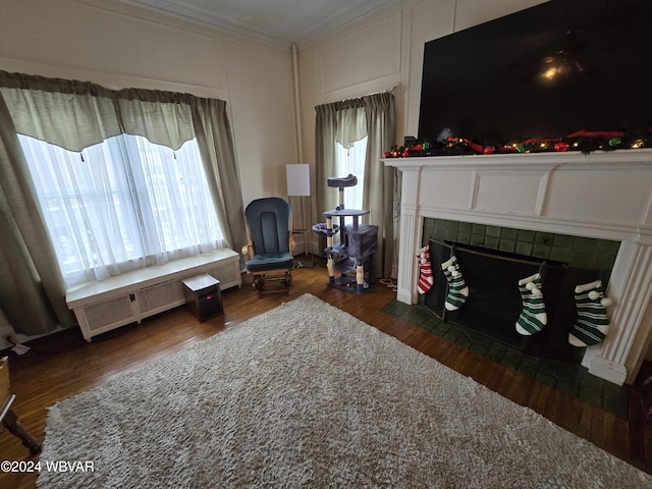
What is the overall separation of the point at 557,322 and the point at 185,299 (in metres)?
3.22

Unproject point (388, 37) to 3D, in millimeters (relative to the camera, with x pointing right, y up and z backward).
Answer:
(628, 2079, -2615)

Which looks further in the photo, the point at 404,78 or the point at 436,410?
the point at 404,78

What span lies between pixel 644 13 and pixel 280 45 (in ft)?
10.8

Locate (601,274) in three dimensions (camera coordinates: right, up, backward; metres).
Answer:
(1.76, -0.19, -1.66)

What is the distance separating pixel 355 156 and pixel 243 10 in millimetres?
1830

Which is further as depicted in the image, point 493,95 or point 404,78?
point 404,78

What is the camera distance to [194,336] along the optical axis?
90.7 inches

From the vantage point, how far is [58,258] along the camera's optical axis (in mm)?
2270

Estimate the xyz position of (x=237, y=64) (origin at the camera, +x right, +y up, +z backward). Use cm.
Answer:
(-104, 211, -306)

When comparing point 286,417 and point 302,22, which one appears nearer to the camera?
point 286,417

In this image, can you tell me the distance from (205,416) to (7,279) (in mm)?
1982

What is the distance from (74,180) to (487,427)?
11.6ft

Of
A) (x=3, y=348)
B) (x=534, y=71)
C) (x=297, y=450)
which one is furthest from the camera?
(x=3, y=348)

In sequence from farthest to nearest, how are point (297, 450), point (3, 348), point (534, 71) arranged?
point (3, 348)
point (534, 71)
point (297, 450)

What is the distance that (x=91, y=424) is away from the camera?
59.5 inches

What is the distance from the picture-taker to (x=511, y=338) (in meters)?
2.04

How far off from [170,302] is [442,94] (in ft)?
10.6

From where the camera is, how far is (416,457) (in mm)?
1286

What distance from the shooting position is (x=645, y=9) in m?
1.44

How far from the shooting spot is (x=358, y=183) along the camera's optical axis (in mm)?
3229

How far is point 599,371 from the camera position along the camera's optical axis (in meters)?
1.73

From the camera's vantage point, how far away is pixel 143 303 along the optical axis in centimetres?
250
